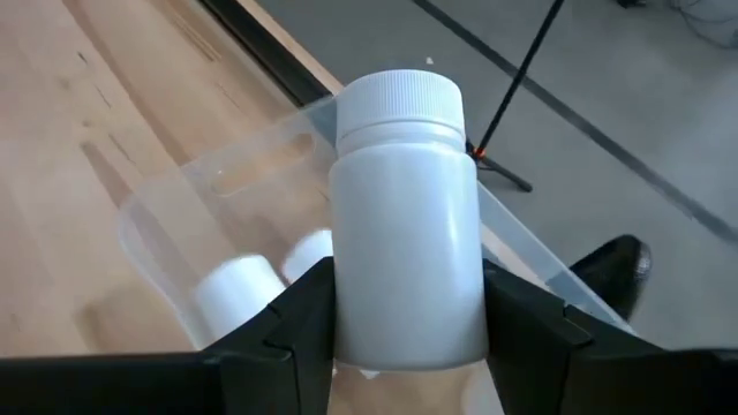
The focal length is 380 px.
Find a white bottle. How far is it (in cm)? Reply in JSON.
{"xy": [411, 321], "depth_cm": 8.2}
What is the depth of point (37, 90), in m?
0.268
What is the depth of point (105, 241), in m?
0.218
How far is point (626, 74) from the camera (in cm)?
170.7
